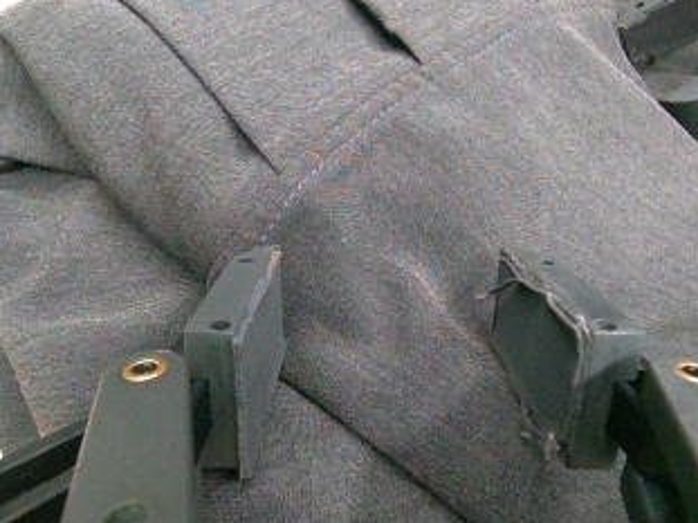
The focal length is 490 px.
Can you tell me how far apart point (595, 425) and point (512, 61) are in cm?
11.1

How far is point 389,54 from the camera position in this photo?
14.5cm

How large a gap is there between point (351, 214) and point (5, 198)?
0.307 ft

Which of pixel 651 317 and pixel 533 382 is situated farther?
pixel 651 317

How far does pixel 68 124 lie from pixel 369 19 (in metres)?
0.096

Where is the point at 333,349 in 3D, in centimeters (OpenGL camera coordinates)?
(-0.3, -1.9, -10.5)

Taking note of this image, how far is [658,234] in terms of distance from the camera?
0.134m

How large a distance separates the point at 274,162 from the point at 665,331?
0.322 ft

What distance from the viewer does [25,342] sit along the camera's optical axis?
0.096 metres

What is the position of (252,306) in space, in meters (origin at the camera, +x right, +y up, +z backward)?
(-0.016, -0.007, -0.081)

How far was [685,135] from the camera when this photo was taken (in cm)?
15.3

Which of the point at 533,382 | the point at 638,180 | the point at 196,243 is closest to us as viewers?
the point at 533,382

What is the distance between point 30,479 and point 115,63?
103 mm

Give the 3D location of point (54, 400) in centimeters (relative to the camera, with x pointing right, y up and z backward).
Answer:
(-5.6, -2.6, -9.1)

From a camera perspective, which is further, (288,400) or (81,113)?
(81,113)

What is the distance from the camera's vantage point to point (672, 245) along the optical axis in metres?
0.133

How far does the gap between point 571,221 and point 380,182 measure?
54mm

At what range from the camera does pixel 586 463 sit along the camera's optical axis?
0.255 ft

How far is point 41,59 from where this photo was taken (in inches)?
5.04

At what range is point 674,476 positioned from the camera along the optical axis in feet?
0.192

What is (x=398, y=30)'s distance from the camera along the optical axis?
5.78 inches

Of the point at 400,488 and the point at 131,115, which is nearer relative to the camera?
the point at 400,488

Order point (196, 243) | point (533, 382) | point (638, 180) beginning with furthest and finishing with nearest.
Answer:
point (638, 180) > point (196, 243) > point (533, 382)
